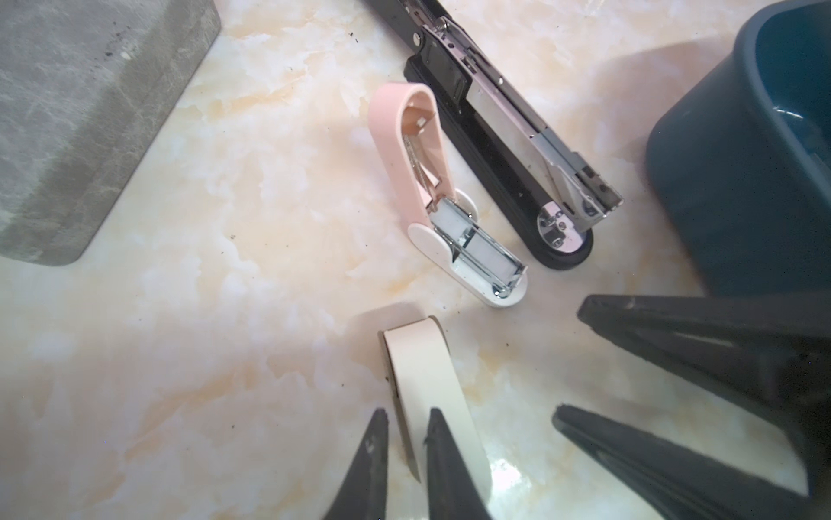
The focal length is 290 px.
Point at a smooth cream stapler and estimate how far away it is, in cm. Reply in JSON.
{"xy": [422, 368], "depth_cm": 11.0}
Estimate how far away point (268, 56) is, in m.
0.181
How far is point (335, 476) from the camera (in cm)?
12.7
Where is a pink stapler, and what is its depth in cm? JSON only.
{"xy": [405, 148], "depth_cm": 10.3}
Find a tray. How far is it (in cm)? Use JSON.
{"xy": [719, 180], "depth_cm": 14.3}
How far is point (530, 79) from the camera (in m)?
0.198
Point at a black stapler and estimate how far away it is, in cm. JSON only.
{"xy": [507, 107], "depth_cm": 15.2}
